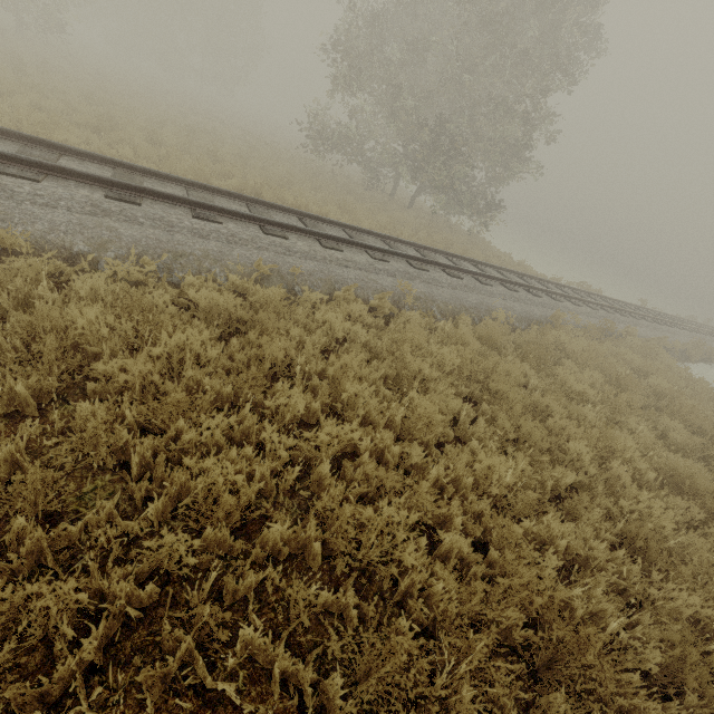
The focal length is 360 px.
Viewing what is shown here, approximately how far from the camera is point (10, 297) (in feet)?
13.0

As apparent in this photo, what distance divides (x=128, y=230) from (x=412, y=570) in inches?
249

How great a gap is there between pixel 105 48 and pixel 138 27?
17521 millimetres

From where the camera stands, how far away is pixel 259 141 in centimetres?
2239

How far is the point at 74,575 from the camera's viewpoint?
2383 mm

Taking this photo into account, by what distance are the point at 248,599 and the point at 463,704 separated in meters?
1.61

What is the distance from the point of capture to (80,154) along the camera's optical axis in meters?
7.16

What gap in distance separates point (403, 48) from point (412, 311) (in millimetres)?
16666

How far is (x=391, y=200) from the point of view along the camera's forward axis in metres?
22.0

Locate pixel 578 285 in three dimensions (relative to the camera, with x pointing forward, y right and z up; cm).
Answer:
(2139, 1327, 431)

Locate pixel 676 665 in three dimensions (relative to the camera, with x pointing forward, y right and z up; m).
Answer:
(3.08, 2.76, -2.66)

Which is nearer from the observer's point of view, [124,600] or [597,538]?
[124,600]

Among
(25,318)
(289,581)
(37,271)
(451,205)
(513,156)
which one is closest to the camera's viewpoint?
(289,581)

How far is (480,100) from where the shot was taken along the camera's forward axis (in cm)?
1636

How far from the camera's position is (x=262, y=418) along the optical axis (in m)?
4.22

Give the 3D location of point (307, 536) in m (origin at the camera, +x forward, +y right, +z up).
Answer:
(2.99, -0.42, -1.50)

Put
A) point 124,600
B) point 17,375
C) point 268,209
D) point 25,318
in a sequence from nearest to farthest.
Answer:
point 124,600 < point 17,375 < point 25,318 < point 268,209

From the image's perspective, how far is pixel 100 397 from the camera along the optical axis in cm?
366

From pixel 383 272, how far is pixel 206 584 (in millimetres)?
7528

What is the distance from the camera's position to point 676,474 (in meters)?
5.80

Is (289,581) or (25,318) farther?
(25,318)

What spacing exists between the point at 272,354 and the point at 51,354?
2.21 meters
